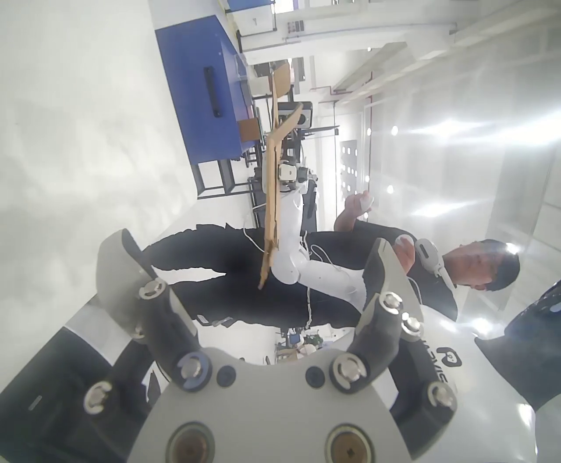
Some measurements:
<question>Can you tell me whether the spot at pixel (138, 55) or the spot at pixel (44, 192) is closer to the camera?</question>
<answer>The spot at pixel (44, 192) is nearer the lens.</answer>
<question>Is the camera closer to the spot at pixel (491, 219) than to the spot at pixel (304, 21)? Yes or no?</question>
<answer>Yes.</answer>
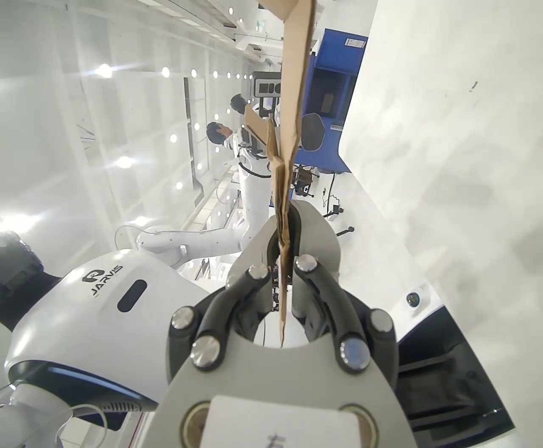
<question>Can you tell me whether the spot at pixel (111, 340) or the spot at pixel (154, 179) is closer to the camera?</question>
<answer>The spot at pixel (111, 340) is nearer the lens.</answer>
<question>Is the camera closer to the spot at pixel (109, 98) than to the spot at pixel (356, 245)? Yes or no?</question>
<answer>No.</answer>
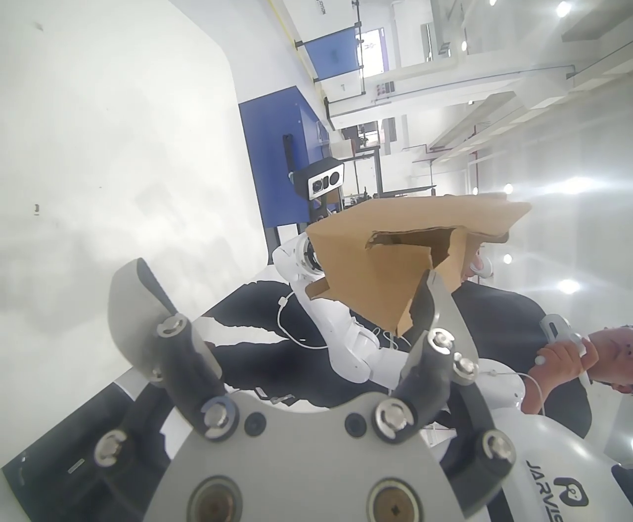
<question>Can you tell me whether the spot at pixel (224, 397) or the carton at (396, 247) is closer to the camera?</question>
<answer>The spot at pixel (224, 397) is nearer the lens.</answer>
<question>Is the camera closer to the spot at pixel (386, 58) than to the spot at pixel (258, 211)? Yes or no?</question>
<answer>No.</answer>
